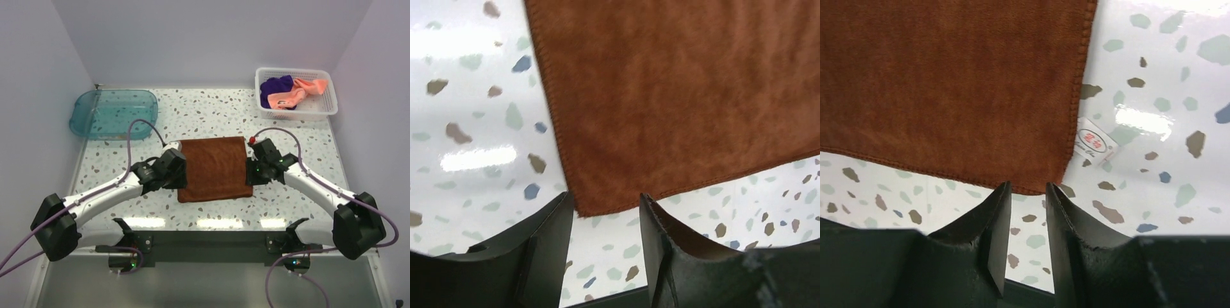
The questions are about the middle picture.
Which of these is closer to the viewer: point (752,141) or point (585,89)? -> point (585,89)
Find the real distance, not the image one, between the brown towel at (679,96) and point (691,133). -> around 1.5 in
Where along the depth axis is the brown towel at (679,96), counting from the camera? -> around 8.7 in
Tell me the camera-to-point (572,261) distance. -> around 9.7 in
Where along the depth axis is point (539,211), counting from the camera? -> around 4.3 in
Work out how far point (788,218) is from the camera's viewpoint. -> around 12.1 in
